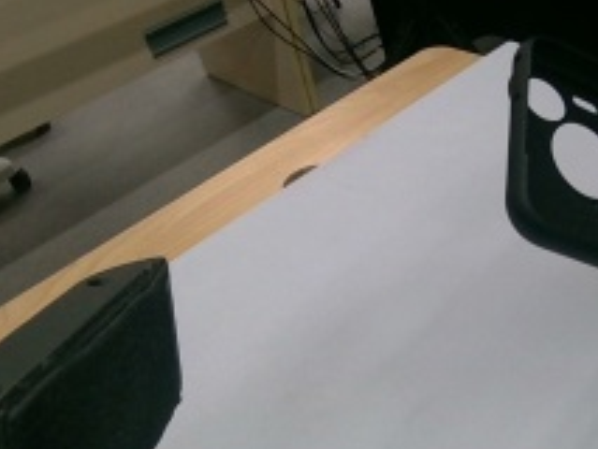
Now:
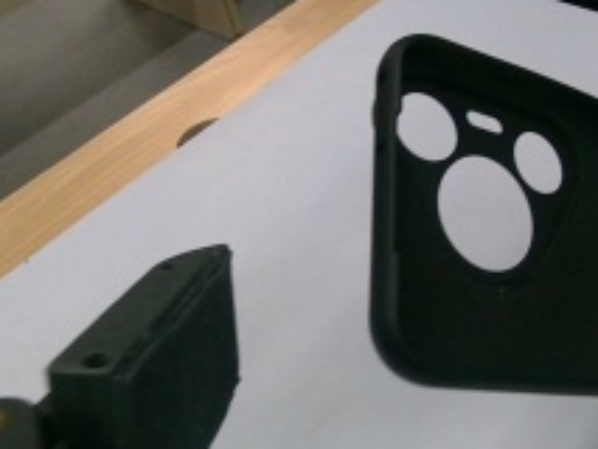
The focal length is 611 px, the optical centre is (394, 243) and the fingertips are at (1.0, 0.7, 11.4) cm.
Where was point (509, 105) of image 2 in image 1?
out of view
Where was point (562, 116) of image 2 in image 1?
out of view
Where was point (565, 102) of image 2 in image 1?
out of view
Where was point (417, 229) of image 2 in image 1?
[538, 152]
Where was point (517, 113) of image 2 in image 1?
out of view
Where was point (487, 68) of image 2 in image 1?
[590, 67]
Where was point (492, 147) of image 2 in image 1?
[590, 121]
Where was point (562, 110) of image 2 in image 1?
out of view
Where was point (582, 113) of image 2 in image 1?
out of view
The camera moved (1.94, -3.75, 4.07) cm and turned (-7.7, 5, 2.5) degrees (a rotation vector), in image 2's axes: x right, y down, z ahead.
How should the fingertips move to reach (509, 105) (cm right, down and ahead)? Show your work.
Same point in image 1: out of view, so can't triangulate
Depth ≈ 16.2 cm
Right of the camera = (x - centre x) · depth / focal length = (509 - 394) · 16.2 / 611 = 3.0 cm
Down from the camera = (y - centre y) · depth / focal length = (105 - 243) · 16.2 / 611 = -3.7 cm
Offset = (right, down, depth) - fingertips = (3.0, -3.7, 16.2) - (1.0, 0.7, 11.4) = (2.0, -4.4, 4.8) cm
Is that point where the fingertips would close? no
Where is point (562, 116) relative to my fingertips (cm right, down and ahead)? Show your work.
Same point in image 1: out of view, so can't triangulate
Depth ≈ 17.2 cm
Right of the camera = (x - centre x) · depth / focal length = (562 - 394) · 17.2 / 611 = 4.7 cm
Down from the camera = (y - centre y) · depth / focal length = (116 - 243) · 17.2 / 611 = -3.6 cm
Offset = (right, down, depth) - fingertips = (4.7, -3.6, 17.2) - (1.0, 0.7, 11.4) = (3.7, -4.3, 5.8) cm
Is that point where the fingertips would close? no
